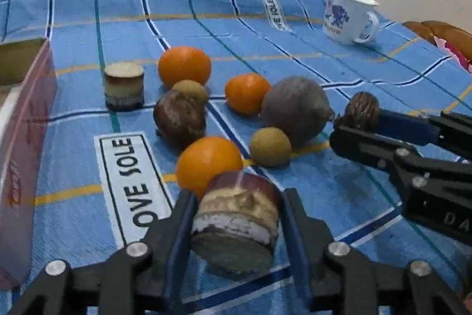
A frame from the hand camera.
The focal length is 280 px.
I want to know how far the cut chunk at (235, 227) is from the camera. ~8.9 centimetres
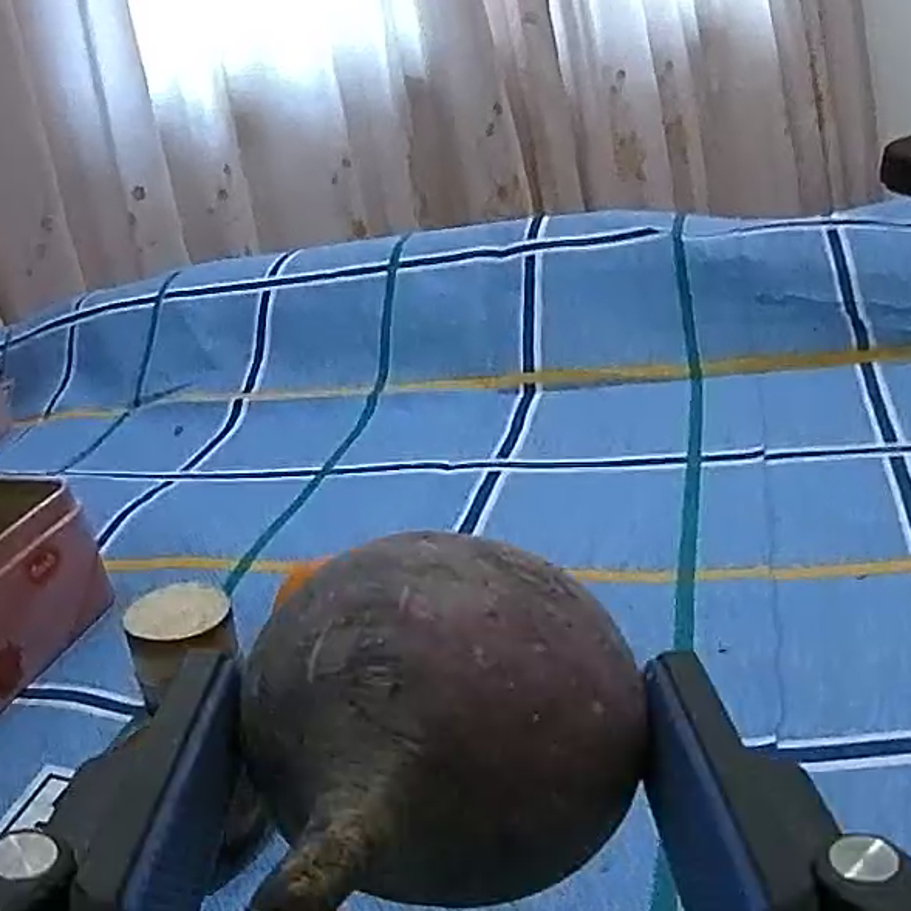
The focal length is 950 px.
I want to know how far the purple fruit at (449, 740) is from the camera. ~9.4 centimetres
